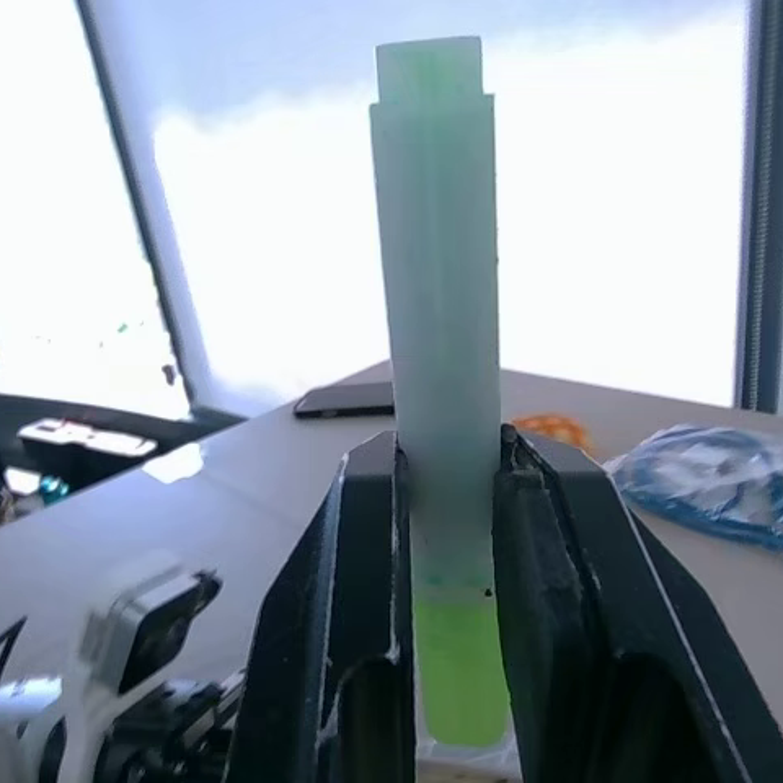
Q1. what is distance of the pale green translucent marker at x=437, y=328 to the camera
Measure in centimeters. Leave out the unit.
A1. 8.5

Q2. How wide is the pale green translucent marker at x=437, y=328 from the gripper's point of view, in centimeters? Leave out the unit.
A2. 1.4

